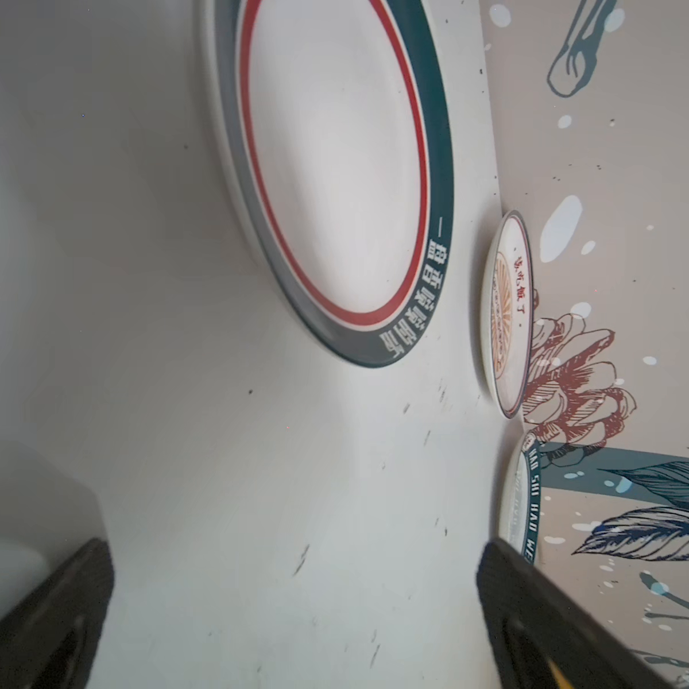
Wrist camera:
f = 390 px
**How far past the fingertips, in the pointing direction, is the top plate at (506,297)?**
About 30.0 cm

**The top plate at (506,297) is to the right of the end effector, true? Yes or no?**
Yes

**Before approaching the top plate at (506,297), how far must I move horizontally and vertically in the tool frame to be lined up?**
Right by 22.0 cm, down by 5.4 cm

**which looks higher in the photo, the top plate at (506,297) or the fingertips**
The top plate at (506,297)

